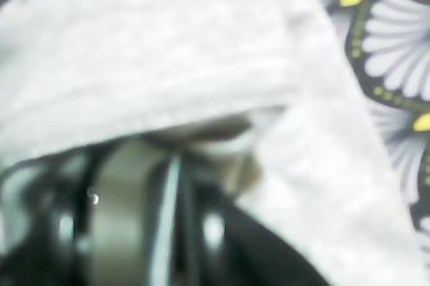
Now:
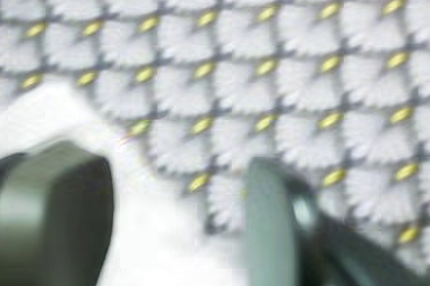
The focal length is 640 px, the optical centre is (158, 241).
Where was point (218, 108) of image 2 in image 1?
out of view
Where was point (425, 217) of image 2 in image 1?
out of view
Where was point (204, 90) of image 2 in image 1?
out of view
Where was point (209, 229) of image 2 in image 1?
[426, 209]
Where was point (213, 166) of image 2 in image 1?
out of view
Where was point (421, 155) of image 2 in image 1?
out of view
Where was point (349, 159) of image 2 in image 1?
out of view
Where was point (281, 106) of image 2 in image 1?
out of view
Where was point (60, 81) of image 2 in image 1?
out of view
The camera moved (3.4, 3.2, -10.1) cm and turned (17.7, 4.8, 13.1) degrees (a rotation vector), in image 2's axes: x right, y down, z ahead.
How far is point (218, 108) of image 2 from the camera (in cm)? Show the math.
In image 1: out of view, so can't triangulate
Depth ≈ 27.2 cm
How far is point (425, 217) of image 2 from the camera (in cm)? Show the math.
In image 1: out of view, so can't triangulate
Depth ≈ 24.2 cm
